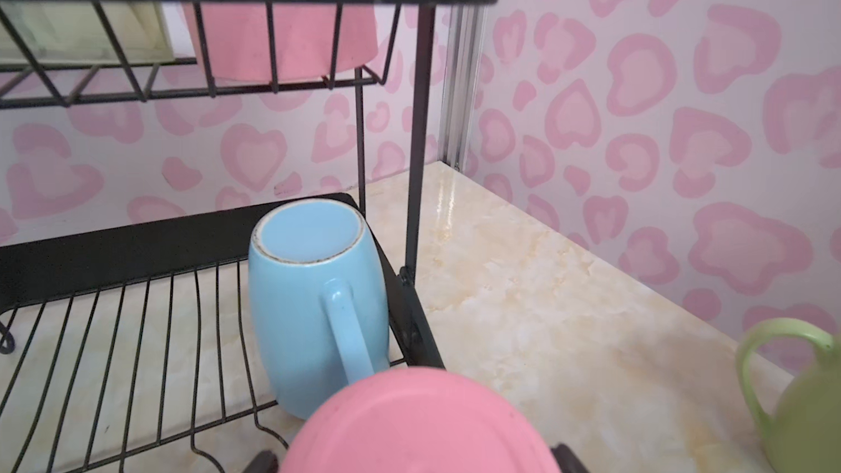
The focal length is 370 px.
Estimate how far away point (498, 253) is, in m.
0.40
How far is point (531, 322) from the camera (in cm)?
33.1
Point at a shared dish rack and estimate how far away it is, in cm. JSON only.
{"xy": [68, 357], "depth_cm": 25.9}
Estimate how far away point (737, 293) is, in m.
0.37
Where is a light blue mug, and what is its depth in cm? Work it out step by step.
Pixel: (316, 280)
Opposite edges: (253, 319), (385, 293)
Apparent size = √((385 - 253)² + (319 - 293)²) = 135 px
Actual size ≈ 7.0 cm
Depth = focal length · actual size / apparent size = 370 · 7.0 / 135 = 19.2 cm
